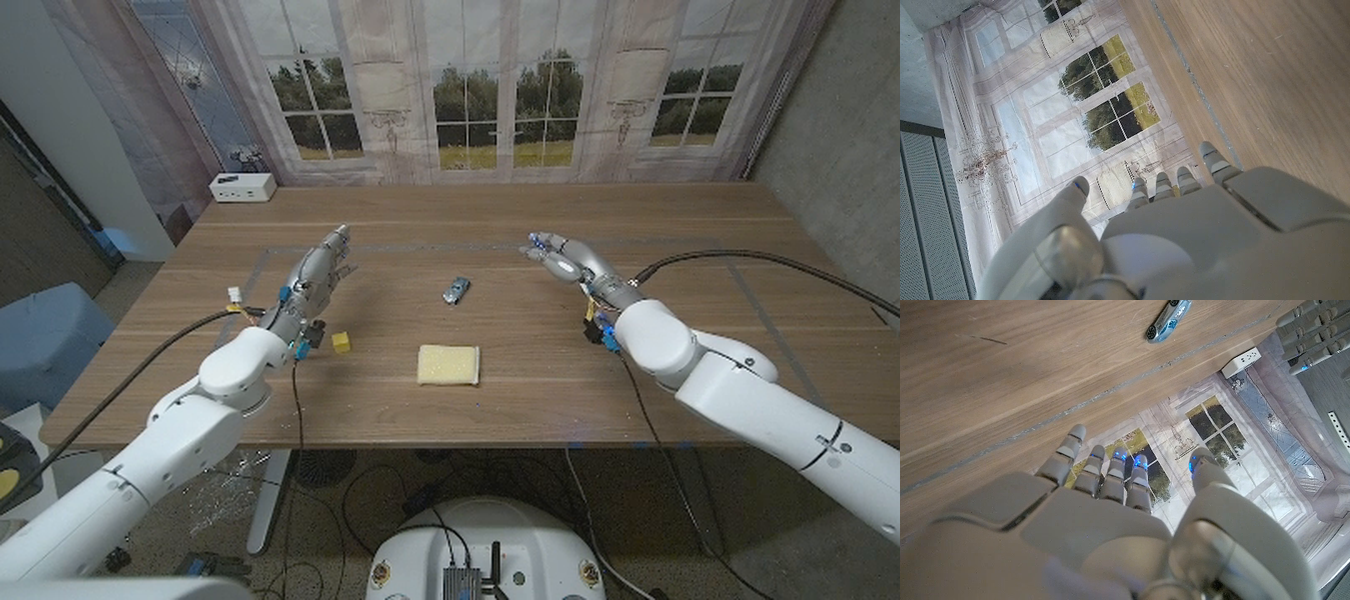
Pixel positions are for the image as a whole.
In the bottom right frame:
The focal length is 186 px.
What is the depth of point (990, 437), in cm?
29.4
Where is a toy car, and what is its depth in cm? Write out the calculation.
Location: (1167, 317)
Endpoints: (1160, 313), (1176, 325)
Size in the image = √((1176 - 1160)² + (325 - 313)²) = 20 px
Actual size ≈ 2.8 cm
Depth = focal length · actual size / size in the image = 186 · 2.8 / 20 = 26.0 cm
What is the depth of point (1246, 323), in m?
0.48
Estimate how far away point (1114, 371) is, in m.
0.32
